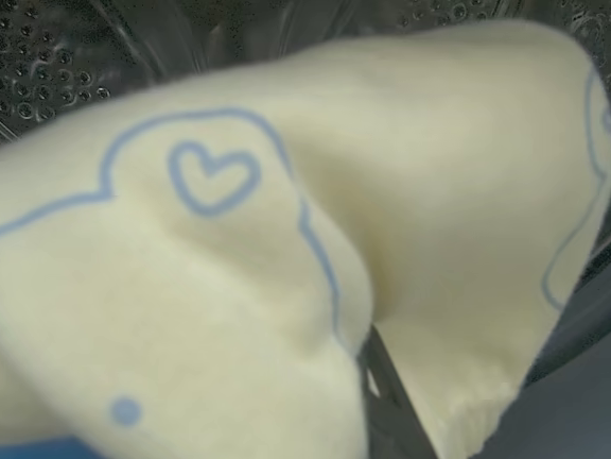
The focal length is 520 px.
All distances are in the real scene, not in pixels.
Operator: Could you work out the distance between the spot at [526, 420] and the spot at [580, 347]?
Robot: 3.7 cm
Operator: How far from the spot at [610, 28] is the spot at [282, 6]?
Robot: 23.9 cm
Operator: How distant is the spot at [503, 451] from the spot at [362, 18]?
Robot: 35.8 cm
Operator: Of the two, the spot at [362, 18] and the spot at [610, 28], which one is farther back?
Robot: the spot at [362, 18]
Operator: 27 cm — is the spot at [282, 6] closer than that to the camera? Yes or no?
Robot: no
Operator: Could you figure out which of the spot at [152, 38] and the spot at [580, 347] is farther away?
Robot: the spot at [152, 38]
